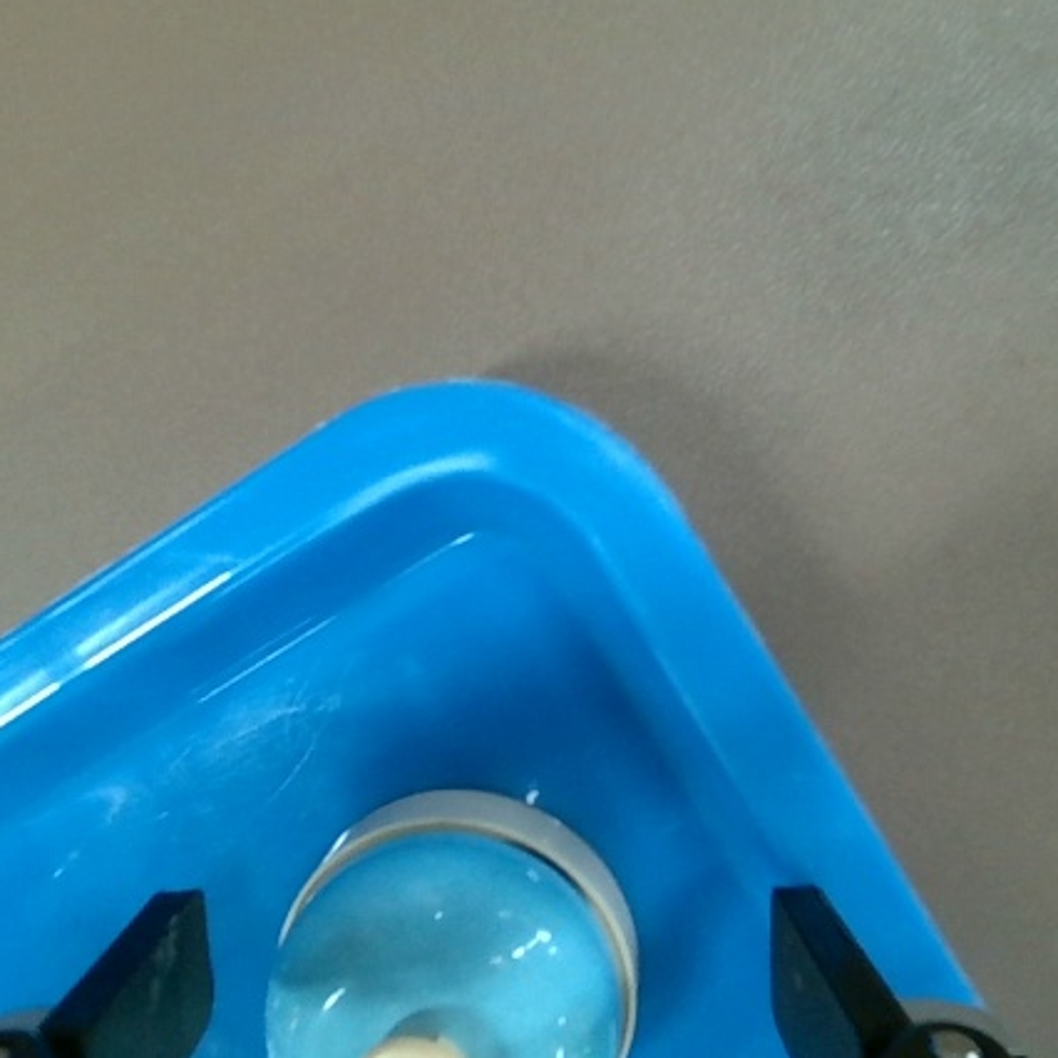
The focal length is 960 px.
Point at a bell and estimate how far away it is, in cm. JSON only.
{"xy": [455, 967], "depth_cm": 14.4}
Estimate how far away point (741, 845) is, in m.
0.170
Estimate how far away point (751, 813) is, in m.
0.141
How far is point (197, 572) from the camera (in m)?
0.143
